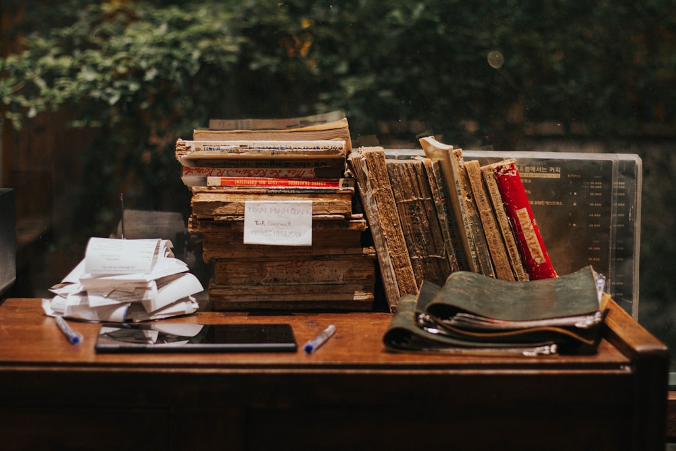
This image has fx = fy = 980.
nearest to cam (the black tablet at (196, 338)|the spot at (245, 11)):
the black tablet at (196, 338)
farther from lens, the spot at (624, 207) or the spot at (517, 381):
the spot at (624, 207)
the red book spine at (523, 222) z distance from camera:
1.27 meters
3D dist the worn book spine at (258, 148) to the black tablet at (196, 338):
0.26 meters
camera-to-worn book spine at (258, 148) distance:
1.25 meters
